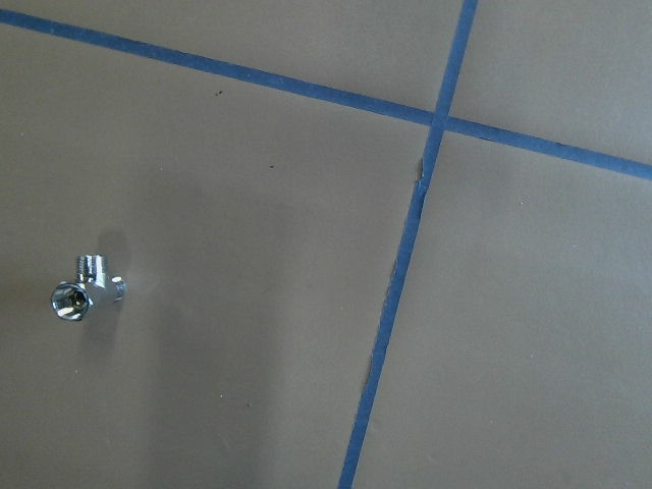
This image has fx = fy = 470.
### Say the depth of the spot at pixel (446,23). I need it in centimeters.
33.7 cm

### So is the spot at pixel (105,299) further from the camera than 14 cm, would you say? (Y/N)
Y

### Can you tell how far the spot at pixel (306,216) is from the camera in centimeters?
34.6 cm

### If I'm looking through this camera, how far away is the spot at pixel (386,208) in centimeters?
34.5 cm

